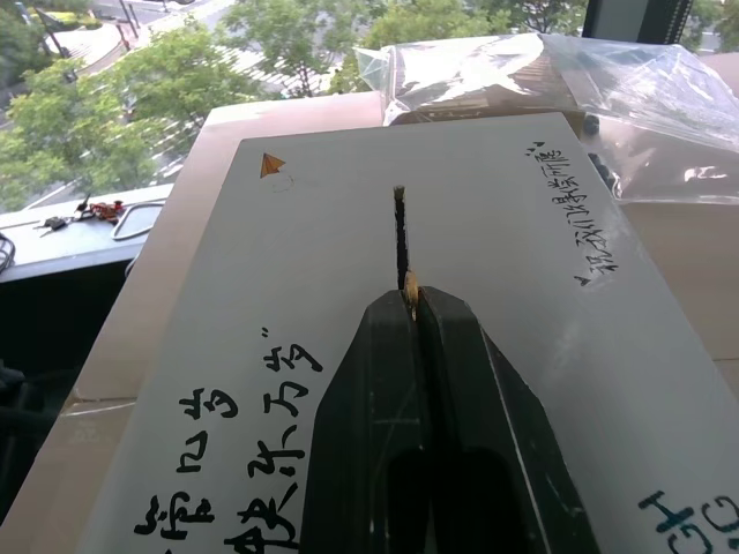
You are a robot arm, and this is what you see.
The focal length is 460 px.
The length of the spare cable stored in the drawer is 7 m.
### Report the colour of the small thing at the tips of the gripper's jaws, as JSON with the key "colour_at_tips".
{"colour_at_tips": "tan"}

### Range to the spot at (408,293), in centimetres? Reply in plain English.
About 9.1 cm.

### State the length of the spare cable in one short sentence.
The spare cable is 7 m long.

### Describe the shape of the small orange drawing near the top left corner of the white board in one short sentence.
It is roughly triangular, like a paper plane.

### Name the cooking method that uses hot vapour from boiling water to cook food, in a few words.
Steaming

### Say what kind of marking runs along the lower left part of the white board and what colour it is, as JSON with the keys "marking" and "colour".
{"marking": "handwritten characters", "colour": "black"}

